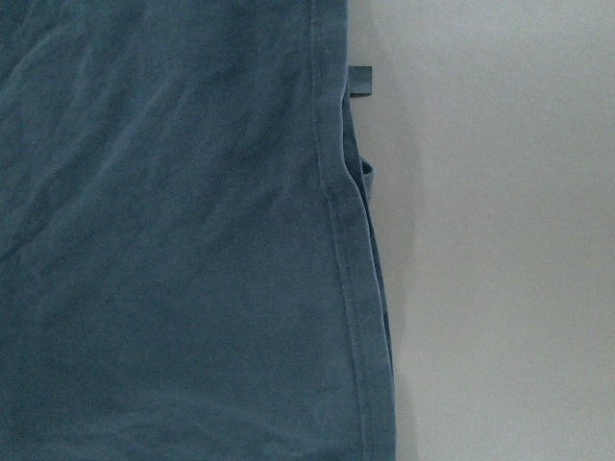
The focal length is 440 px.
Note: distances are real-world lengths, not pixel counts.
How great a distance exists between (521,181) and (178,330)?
23.1 cm

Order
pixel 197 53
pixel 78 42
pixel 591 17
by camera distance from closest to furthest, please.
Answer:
pixel 591 17 < pixel 197 53 < pixel 78 42

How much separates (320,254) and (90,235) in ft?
0.55

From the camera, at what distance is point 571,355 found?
242 mm

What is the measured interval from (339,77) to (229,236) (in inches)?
4.66

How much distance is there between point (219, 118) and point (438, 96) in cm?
13.3

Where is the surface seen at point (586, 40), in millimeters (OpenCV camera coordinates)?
(146, -99, 232)

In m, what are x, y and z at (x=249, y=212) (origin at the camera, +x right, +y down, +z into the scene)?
(-0.037, -0.010, 0.278)

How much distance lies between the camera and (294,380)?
275 millimetres

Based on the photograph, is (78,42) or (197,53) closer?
(197,53)

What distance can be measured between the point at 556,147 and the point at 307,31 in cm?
15.4

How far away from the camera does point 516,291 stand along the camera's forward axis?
0.811 feet

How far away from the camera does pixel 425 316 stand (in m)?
0.26

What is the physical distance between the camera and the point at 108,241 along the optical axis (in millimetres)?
307

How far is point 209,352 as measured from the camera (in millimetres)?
291

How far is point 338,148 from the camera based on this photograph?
254 millimetres

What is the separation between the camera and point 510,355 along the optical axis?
25.0 cm

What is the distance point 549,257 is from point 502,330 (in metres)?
0.05

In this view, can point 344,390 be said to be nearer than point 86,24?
Yes

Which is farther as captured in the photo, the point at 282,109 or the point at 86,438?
the point at 86,438

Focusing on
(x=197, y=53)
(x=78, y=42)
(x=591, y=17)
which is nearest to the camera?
(x=591, y=17)

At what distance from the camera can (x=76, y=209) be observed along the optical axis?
313 millimetres

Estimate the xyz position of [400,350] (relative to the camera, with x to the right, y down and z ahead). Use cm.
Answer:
(5.5, 7.2, 26.5)
